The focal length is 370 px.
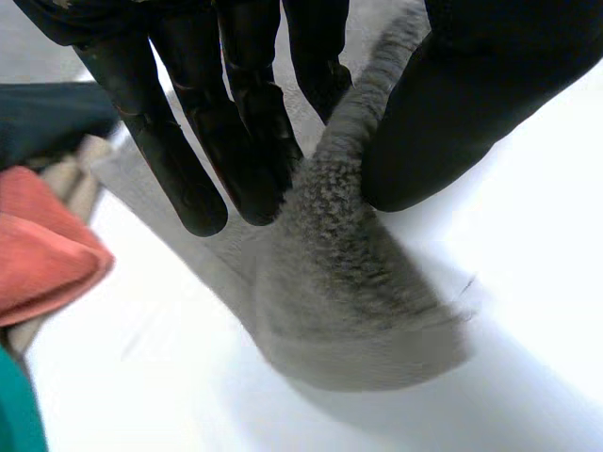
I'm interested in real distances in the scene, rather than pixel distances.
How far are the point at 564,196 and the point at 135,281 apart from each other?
0.893 feet

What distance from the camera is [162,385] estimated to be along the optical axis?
0.218 m

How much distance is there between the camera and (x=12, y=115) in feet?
1.069

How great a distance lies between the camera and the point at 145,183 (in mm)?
326

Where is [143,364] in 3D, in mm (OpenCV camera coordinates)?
(-99, 84, 228)

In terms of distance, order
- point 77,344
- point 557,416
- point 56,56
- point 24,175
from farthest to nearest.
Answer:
point 56,56 > point 24,175 > point 77,344 > point 557,416

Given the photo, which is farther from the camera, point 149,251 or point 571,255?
point 149,251

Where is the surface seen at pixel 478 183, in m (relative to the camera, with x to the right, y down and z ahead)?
(0.097, -0.025, 0.203)

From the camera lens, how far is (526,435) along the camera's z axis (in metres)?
0.150

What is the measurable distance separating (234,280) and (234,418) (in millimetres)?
80

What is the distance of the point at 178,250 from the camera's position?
265 mm

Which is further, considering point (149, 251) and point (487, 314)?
point (149, 251)

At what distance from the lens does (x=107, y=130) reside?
40.4cm

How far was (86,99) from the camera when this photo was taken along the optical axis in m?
0.384

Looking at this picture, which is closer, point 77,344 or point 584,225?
point 584,225

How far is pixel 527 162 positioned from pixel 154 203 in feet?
0.876

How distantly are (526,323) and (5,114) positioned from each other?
16.65 inches

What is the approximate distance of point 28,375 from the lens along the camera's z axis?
0.254m

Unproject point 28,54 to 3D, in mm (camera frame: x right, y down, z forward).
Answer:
(-437, -280, 586)

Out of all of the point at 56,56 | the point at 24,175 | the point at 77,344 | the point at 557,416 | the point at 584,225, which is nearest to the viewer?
the point at 557,416

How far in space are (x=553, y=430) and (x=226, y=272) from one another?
0.606 feet

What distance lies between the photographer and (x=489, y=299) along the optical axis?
6.92 inches

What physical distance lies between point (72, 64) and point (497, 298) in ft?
2.418
